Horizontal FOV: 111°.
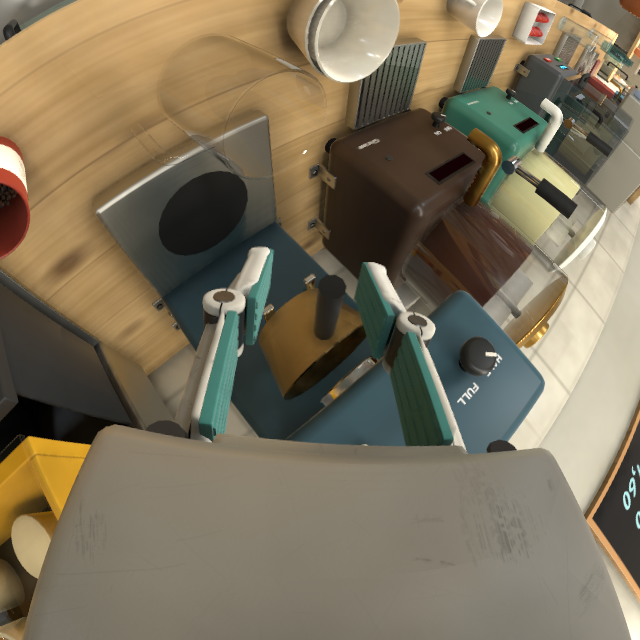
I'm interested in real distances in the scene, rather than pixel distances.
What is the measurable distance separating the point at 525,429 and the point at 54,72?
0.922 m

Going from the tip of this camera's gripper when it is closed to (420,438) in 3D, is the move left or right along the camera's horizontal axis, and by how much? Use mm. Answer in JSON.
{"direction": "right", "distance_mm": 34}

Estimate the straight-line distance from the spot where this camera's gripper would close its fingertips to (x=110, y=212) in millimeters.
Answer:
253

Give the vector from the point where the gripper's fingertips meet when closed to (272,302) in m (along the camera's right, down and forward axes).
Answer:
(-0.064, -0.008, 0.280)

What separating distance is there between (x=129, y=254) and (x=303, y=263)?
0.800 feet

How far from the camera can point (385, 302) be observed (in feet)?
0.475

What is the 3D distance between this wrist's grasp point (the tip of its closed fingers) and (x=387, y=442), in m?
0.115

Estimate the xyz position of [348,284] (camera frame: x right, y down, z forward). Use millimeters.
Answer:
(63, -78, 720)

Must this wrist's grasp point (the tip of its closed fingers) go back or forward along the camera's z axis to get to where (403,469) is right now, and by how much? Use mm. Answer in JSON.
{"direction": "back", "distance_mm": 120}

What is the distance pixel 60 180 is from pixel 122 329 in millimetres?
285

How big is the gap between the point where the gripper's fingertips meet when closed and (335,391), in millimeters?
136

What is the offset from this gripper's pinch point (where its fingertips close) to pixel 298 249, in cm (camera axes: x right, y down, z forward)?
(-3.0, -9.0, 31.6)

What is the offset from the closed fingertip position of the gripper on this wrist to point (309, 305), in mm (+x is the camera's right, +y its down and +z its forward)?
(-7, 4, 120)

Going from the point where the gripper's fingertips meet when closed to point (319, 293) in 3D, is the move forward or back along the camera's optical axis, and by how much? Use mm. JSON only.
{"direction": "forward", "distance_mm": 34}

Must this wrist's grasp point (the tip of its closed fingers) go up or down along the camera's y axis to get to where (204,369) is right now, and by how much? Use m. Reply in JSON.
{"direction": "down", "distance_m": 0.031}

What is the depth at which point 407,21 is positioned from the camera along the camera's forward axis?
1.072 feet

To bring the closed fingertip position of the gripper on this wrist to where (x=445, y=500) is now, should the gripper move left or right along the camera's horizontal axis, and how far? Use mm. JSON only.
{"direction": "right", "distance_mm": 23}

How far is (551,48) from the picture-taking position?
2.069 feet

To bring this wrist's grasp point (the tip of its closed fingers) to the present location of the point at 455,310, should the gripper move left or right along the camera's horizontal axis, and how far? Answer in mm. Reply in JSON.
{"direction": "right", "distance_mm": 110}

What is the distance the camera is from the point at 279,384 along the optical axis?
0.969ft
